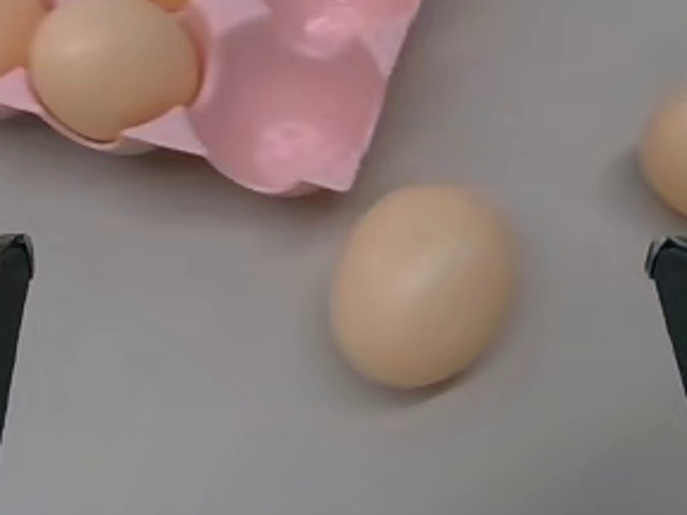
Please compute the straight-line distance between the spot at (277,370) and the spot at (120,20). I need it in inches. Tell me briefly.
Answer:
Straight-line distance, the spot at (277,370) to the spot at (120,20): 3.6in.
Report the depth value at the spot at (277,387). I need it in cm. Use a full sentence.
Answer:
The camera sees the spot at (277,387) at a depth of 20.9cm.
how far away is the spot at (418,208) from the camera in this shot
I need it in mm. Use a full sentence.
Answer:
The distance between the lens and the spot at (418,208) is 202mm.
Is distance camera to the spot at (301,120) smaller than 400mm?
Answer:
Yes
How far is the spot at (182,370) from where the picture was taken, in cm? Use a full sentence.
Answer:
The spot at (182,370) sits 21.1cm from the camera.
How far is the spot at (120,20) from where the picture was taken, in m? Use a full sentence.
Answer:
The spot at (120,20) lies at roughly 0.222m from the camera.
